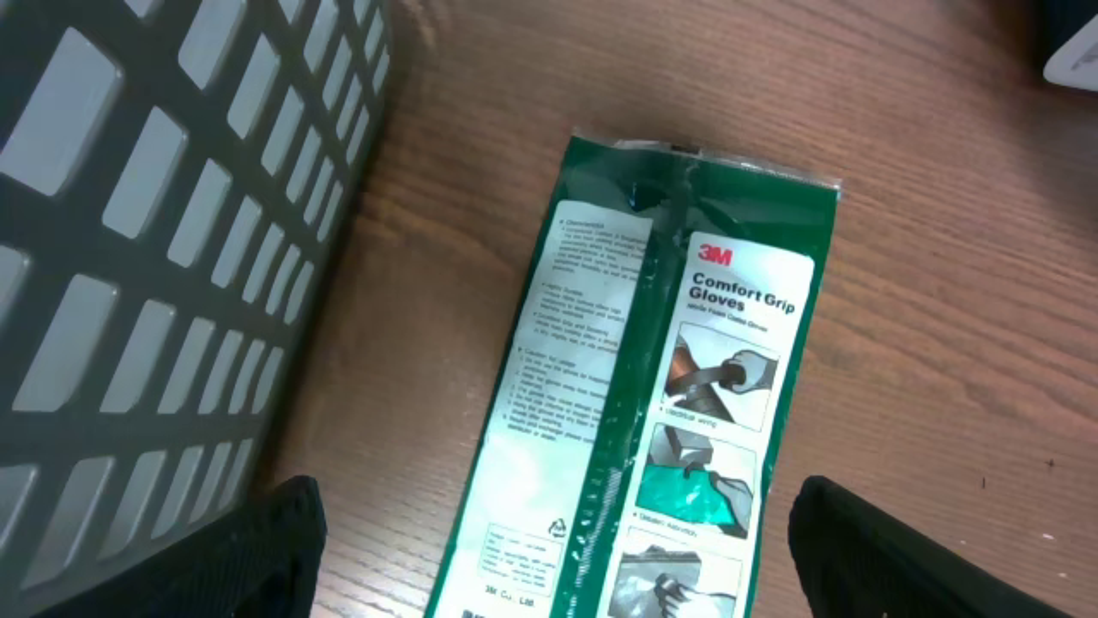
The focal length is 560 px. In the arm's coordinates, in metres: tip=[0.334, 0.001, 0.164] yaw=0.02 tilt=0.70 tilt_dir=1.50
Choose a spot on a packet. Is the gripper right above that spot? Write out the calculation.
Packet: at (615, 498)
Where the gripper would land: (520, 471)
Offset right in the image ≈ 0.042 m
Offset up in the image ≈ -0.011 m
Image right, in the arm's axes = (cos(yaw), sin(yaw)) = (cos(0.02), sin(0.02)) = (1.000, 0.020)
Image up, in the arm's axes = (-sin(yaw), cos(yaw)) = (-0.020, 1.000)
Move = offset right × image right + offset up × image up = 0.042 × (1.000, 0.020) + (-0.011) × (-0.020, 1.000) = (0.042, -0.010) m
New position = tip + move = (0.334, 0.001) + (0.042, -0.010) = (0.376, -0.009) m
Distance to move = √(0.042² + (-0.010)²) = 0.043 m
Lined up (within 0.02 m)? 0.043 ≥ 0.02, so no
